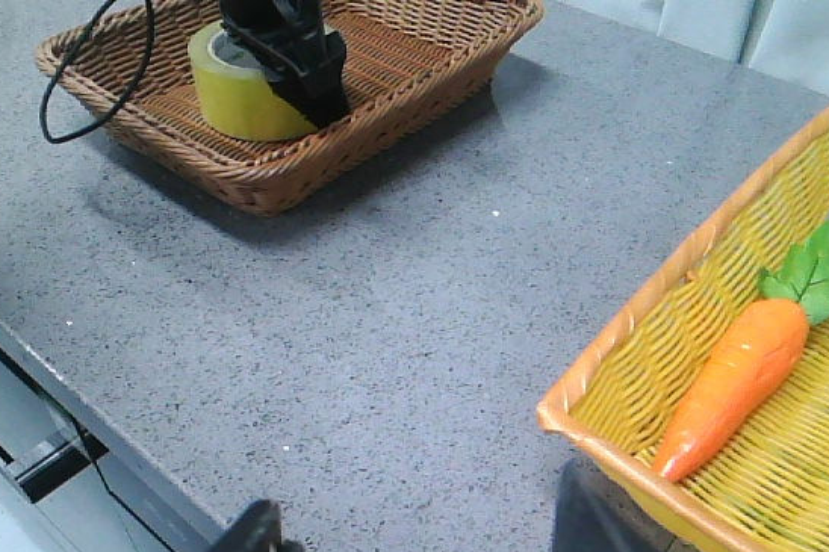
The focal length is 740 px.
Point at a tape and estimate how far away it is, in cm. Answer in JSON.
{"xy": [239, 105], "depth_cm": 53.5}
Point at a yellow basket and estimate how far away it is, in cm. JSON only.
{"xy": [791, 510], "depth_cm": 36.1}
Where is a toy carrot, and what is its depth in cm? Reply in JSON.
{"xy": [754, 356], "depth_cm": 38.5}
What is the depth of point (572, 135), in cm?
60.5
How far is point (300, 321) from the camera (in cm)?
45.2
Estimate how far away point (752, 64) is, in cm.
69.4
